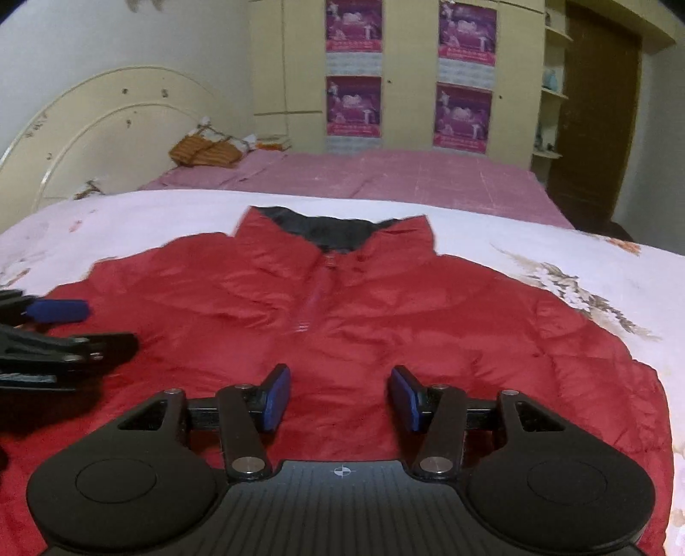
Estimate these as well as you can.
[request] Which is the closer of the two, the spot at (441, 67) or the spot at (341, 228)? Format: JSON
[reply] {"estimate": "spot at (341, 228)"}
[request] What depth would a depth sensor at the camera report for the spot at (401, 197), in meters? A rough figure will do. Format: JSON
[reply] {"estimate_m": 1.1}
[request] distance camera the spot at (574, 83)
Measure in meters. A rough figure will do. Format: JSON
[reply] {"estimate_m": 1.7}
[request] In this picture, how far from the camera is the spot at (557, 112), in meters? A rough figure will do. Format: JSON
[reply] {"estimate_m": 1.9}
